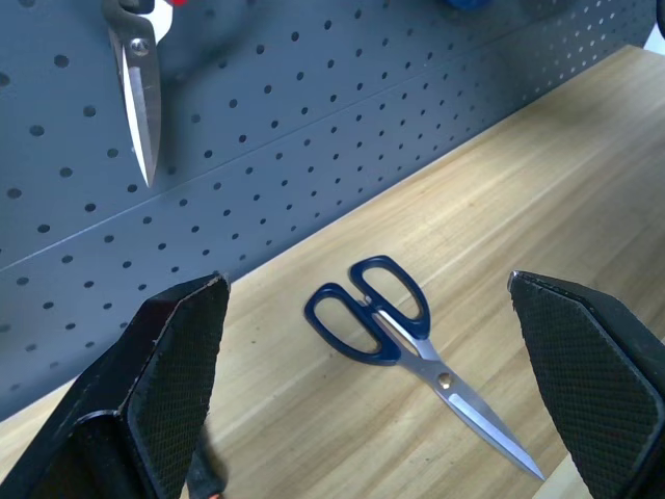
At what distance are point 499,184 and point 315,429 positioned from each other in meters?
0.278

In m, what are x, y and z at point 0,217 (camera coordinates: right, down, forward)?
(-0.166, -0.017, 0.202)

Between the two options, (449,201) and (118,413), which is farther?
(449,201)

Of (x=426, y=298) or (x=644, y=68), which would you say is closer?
(x=426, y=298)

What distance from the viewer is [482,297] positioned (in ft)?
1.003

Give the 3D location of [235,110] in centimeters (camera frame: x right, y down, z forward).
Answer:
(-5.8, -8.5, 24.5)

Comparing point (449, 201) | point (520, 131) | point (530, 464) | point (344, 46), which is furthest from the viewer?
point (520, 131)

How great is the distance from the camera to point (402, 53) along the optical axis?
30.4 centimetres

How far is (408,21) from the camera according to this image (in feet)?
0.941

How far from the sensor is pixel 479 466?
23.0 cm

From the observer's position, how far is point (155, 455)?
6.4 centimetres

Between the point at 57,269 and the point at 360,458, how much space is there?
0.209 meters

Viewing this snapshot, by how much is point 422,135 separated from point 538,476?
0.937ft

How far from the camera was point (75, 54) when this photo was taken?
0.177 meters

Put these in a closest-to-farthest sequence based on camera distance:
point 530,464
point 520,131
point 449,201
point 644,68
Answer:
1. point 530,464
2. point 449,201
3. point 520,131
4. point 644,68

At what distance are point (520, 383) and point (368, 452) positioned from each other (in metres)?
0.106

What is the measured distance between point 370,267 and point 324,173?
8.5cm

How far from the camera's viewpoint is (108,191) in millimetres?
227

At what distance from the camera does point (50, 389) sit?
288 mm

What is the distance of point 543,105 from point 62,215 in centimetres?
49.0

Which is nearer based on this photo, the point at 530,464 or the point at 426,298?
the point at 530,464

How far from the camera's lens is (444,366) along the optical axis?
26.7cm

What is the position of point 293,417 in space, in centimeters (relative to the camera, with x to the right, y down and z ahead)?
(-2.5, 10.4, 25.8)
